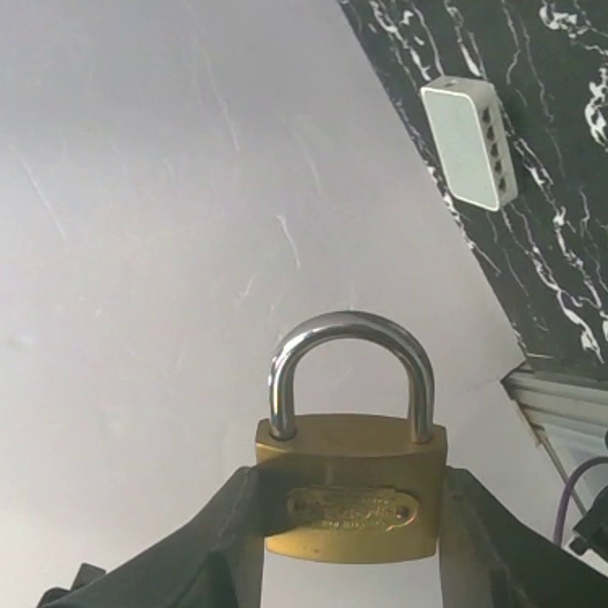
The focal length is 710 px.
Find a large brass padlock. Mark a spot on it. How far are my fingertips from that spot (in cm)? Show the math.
Where the fingertips would meet: pixel (358, 480), depth ≈ 14.9 cm
Large brass padlock: pixel (349, 467), depth ≈ 13.9 cm
Ahead = object depth - fingertip depth = 13.9 - 14.9 = -1.0 cm
Right of the fingertips ≈ -0.2 cm
Down from the fingertips ≈ -0.4 cm
Total distance = √(ahead² + right² + down²) = √((-1.0)² + (-0.2)² + (-0.4)²) = 1.1 cm
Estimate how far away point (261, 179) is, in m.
0.708
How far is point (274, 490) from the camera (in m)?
0.141
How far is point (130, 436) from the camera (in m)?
0.691
